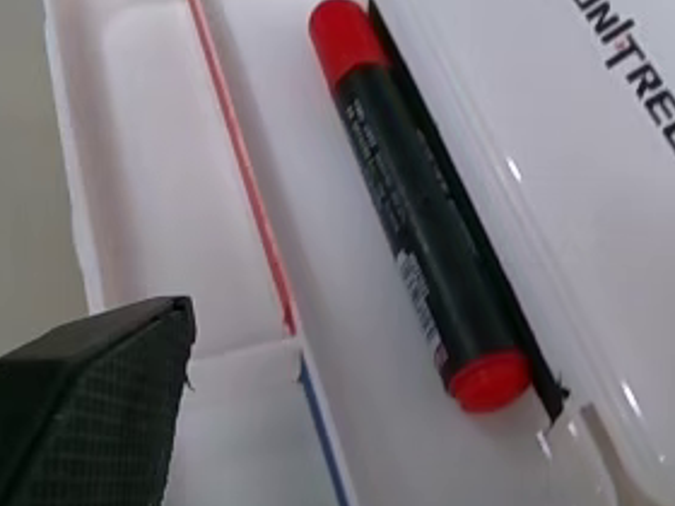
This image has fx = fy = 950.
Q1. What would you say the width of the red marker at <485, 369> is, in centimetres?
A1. ~1.6 cm

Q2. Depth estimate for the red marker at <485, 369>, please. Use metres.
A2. ~0.182 m

